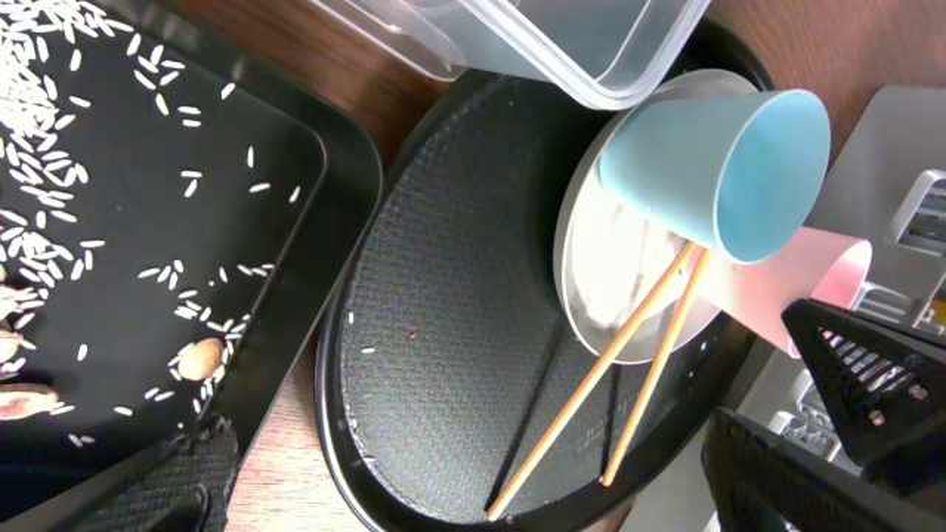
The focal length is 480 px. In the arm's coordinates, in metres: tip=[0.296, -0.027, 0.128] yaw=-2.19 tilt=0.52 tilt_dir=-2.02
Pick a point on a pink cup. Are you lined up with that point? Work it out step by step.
Pink cup: at (819, 266)
Spot straight below the gripper: (339, 272)
Offset right in the picture: about 0.240 m
Offset up in the picture: about -0.024 m
Picture right, in the arm's axes = (cos(yaw), sin(yaw)) = (cos(-2.19), sin(-2.19)) = (-0.580, -0.814)
Picture up, in the arm's axes = (-sin(yaw), cos(yaw)) = (0.814, -0.580)
Move = offset right * picture right + offset up * picture up = 0.240 * (-0.580, -0.814) + (-0.024) * (0.814, -0.580) = (-0.159, -0.181) m
Goal = tip + move = (0.296, -0.027) + (-0.159, -0.181) = (0.137, -0.208) m
Length of the move = sqrt((-0.159)^2 + (-0.181)^2) = 0.241 m
Lined up (within 0.02 m)? 0.241 >= 0.02, so no
